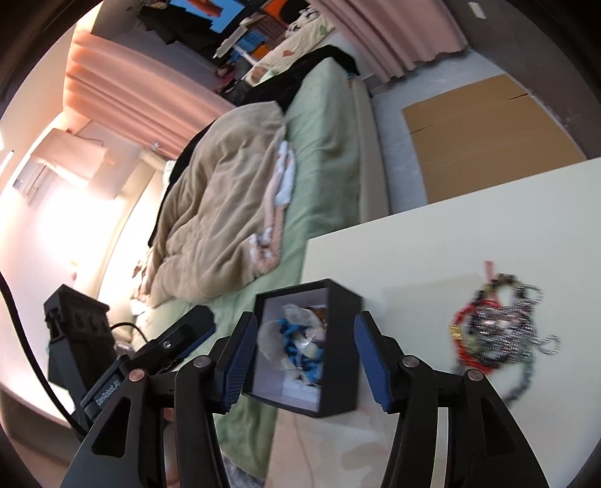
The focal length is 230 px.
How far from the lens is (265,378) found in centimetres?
22.9

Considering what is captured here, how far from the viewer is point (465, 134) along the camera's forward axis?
2.097 feet

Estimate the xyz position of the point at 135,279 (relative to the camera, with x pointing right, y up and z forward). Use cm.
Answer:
(-117.0, -14.8, 129.6)

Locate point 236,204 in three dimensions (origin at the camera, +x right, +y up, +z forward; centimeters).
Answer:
(-14.0, 11.2, 46.0)

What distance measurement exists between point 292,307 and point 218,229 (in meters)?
0.27

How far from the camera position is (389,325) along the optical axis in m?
0.20

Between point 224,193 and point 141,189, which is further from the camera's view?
point 141,189

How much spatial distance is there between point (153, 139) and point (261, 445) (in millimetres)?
2419

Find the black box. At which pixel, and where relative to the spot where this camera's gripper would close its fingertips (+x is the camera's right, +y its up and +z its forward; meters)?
(340, 338), offset (0.029, -0.029, 0.051)

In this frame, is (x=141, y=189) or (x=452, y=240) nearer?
(x=452, y=240)

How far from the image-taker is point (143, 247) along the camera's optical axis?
1703 millimetres

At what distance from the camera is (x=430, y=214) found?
20.7 centimetres

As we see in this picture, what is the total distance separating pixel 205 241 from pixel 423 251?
15.72 inches

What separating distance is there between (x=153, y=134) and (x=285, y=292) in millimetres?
2283

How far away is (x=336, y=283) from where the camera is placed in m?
0.20

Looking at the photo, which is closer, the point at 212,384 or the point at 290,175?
the point at 212,384

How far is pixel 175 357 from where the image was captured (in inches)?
4.76

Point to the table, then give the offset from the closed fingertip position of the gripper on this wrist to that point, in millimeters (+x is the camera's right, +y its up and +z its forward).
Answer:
[431,244], offset (120, 49, 66)

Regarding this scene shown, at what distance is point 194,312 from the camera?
0.457ft
